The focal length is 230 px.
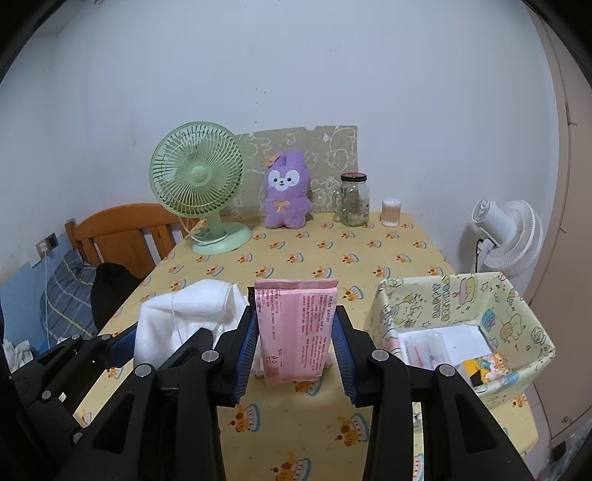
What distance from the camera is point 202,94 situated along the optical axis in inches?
21.80

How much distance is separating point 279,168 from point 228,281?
0.36 m

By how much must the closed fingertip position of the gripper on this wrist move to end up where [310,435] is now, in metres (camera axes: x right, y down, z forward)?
(0.016, 0.152, 0.054)

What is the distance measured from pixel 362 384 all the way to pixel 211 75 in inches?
32.07

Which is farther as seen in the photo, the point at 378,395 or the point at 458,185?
the point at 458,185

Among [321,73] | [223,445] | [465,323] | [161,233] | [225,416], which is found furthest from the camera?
[161,233]

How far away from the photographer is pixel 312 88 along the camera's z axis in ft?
1.77

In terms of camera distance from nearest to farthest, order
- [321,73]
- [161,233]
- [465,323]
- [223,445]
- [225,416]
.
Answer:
1. [223,445]
2. [225,416]
3. [465,323]
4. [321,73]
5. [161,233]

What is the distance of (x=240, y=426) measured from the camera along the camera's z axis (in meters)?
0.20

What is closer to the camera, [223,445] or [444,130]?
[223,445]

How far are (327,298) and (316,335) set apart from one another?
0.91 inches

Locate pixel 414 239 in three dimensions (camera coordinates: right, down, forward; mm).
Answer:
(303, -39, 521)

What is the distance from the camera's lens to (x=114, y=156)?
654 mm

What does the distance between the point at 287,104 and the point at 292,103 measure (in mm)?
16

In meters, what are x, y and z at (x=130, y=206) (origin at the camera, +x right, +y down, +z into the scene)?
(-0.667, -0.199, 0.736)

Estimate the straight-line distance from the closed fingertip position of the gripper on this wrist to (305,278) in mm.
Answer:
305

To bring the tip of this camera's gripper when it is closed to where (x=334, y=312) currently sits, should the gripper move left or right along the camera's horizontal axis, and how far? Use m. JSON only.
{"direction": "right", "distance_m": 0.019}

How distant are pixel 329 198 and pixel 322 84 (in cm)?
36.9

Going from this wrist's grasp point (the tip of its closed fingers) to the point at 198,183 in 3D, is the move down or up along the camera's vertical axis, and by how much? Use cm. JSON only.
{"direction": "up", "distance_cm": 18.4}

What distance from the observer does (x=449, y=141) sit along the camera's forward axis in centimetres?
55.6

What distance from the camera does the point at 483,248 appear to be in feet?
1.86

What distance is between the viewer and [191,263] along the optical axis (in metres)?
0.53

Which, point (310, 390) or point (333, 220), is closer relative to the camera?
point (310, 390)

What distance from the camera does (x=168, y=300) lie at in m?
0.12

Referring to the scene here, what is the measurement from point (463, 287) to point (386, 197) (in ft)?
1.69

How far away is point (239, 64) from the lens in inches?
19.78

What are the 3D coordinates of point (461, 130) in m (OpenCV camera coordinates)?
(0.560, -0.420, 0.525)
